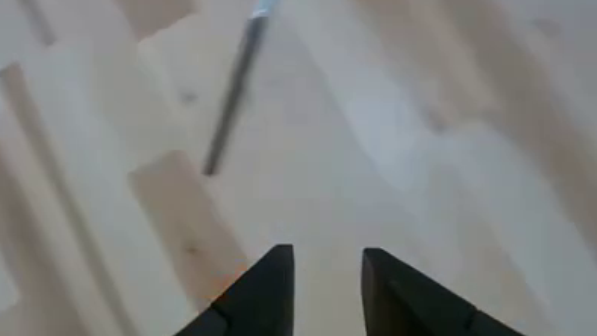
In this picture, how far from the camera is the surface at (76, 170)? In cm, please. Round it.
Approx. 30 cm.
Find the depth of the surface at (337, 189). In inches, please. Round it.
Approx. 12 in.
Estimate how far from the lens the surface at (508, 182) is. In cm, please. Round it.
Approx. 30 cm.
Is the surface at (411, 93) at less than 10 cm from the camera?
Nope.
